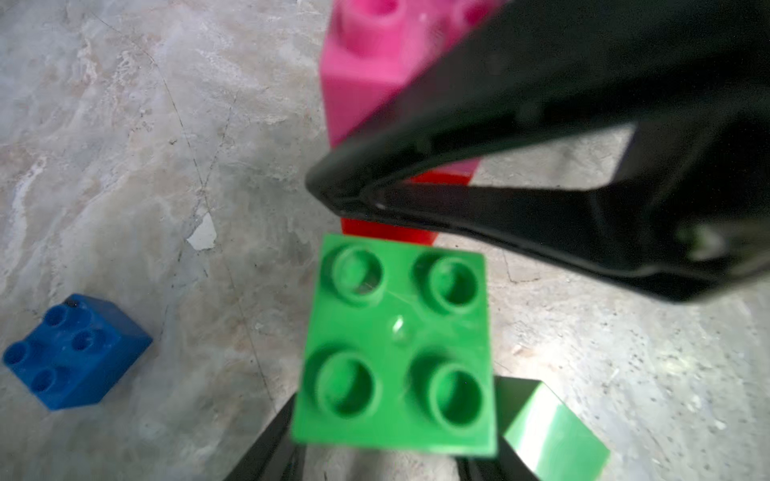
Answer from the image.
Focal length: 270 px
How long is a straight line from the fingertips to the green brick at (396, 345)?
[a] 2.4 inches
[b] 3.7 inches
a

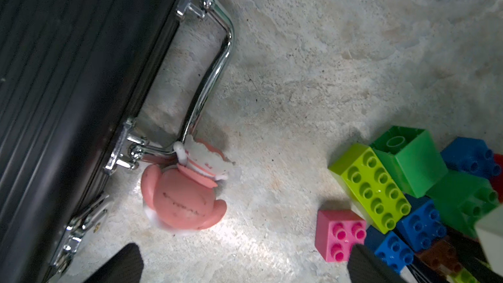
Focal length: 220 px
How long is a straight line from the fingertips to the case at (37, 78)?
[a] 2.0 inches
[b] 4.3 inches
b

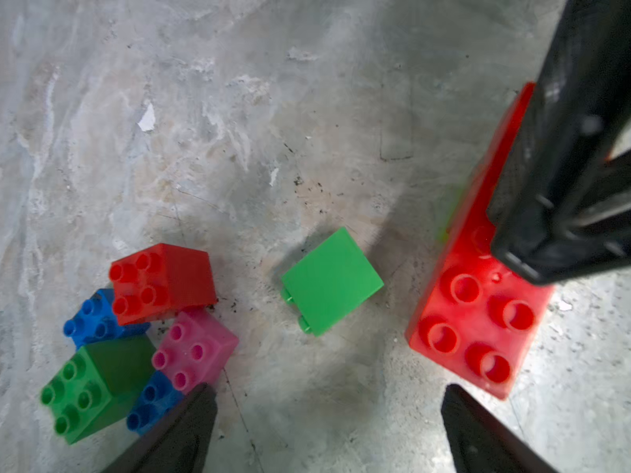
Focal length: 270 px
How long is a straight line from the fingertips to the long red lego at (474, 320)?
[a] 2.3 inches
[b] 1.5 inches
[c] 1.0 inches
a

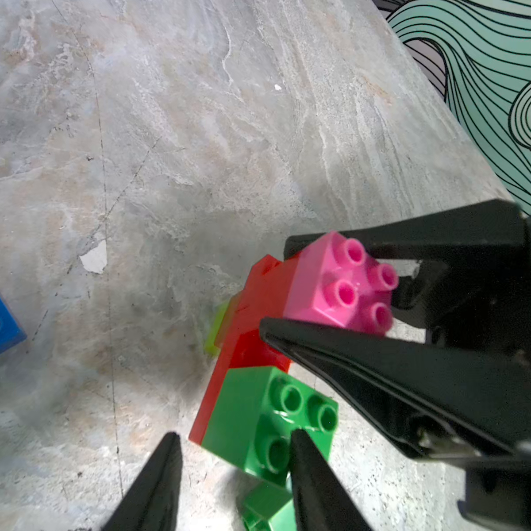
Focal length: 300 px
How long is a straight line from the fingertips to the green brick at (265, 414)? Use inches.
0.5 inches

